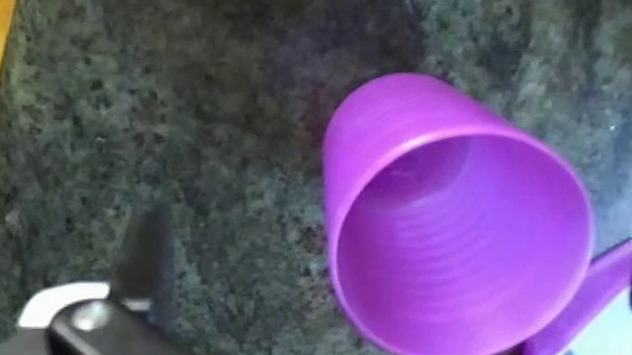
The real-world distance between the purple cup at (459,228) and the surface at (48,224) is approximately 15cm.
Of the surface at (340,249) and the surface at (48,224), the one with the larger depth is the surface at (48,224).
A string stretched from the surface at (6,70) to the surface at (340,249) would measure 14cm.
